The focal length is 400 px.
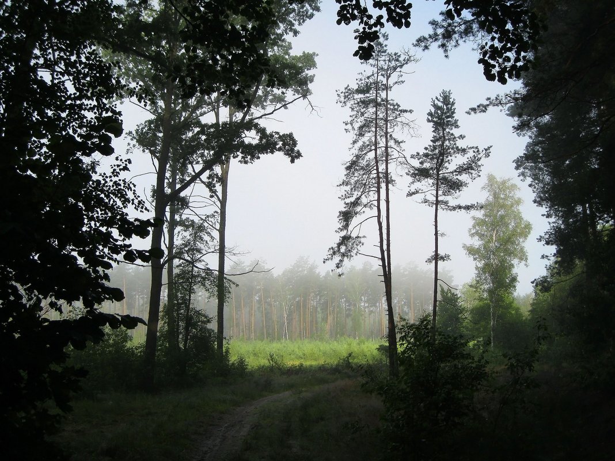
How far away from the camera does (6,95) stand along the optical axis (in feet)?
8.38

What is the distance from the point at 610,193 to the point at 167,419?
13.7 metres

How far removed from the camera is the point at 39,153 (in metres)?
2.19

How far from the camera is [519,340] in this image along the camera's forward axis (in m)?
30.0

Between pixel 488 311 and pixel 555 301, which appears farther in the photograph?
pixel 488 311

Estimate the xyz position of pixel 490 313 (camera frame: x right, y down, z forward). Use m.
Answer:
(14.26, 6.45, 31.33)

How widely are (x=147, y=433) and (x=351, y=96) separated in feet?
53.2

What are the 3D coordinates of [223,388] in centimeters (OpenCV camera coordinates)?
(-337, 635, 1622)

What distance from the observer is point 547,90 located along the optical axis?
28.3ft

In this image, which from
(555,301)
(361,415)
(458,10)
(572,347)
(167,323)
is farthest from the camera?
(555,301)

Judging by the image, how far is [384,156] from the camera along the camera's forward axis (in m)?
19.1

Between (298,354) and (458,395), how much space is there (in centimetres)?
3069

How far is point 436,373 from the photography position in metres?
6.70

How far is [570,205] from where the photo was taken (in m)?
15.0

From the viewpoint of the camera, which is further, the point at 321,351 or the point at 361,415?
the point at 321,351

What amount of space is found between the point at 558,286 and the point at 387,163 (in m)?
19.2

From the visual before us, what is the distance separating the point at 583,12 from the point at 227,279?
16.4 meters

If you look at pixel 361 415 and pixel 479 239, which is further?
pixel 479 239

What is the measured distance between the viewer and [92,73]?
4.98m

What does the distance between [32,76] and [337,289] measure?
75639 millimetres

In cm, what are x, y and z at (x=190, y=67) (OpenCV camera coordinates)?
(-125, -175, 430)

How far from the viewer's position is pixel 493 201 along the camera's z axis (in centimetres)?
3291

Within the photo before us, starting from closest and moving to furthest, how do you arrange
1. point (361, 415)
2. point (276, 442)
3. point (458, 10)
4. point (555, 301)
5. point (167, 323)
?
1. point (458, 10)
2. point (276, 442)
3. point (361, 415)
4. point (167, 323)
5. point (555, 301)
